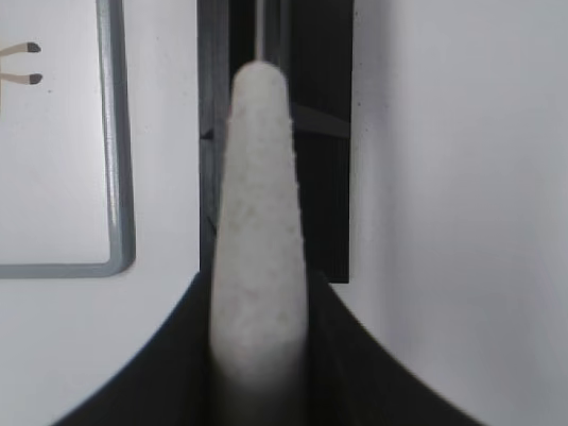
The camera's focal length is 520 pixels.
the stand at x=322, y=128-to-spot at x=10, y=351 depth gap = 8.4 cm.
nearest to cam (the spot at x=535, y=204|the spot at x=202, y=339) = The spot at x=202, y=339.
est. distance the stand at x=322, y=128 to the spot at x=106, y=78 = 12.5 cm.
